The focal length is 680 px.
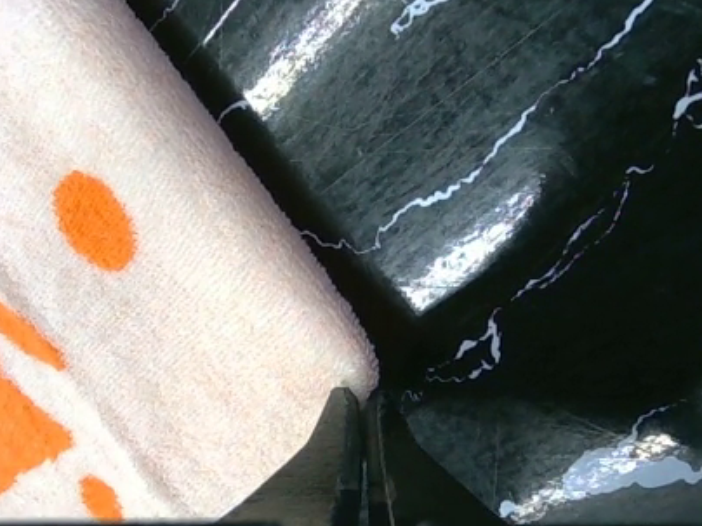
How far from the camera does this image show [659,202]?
11.9 cm

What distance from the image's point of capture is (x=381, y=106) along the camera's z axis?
5.42 inches

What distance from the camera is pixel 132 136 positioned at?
0.16 m

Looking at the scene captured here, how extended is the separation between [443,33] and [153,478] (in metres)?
0.14

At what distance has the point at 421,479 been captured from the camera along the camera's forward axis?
91 mm

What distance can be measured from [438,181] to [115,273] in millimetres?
88

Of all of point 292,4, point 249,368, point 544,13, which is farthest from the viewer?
point 249,368

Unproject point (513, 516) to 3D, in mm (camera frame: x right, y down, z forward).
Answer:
(37, 58, 152)

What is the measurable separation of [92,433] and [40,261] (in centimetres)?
5.3

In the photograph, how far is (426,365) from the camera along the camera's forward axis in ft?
0.49

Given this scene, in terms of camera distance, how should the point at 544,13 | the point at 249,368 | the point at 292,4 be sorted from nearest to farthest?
the point at 544,13
the point at 292,4
the point at 249,368

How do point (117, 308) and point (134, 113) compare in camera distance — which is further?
point (117, 308)

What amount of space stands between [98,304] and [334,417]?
0.09 metres

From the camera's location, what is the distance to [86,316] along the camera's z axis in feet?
0.60

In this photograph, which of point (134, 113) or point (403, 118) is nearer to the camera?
point (403, 118)

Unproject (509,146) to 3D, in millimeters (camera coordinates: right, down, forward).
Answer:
(30, -22, 129)

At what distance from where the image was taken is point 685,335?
12.4 cm

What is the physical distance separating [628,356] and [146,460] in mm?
133

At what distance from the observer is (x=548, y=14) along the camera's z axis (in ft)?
0.39

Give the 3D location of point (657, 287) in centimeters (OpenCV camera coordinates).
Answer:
(5.6, 0.4, 12.3)

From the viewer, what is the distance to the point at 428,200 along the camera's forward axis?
0.14m

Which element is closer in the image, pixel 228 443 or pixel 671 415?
pixel 671 415

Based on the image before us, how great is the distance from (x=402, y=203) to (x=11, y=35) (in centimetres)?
10.1
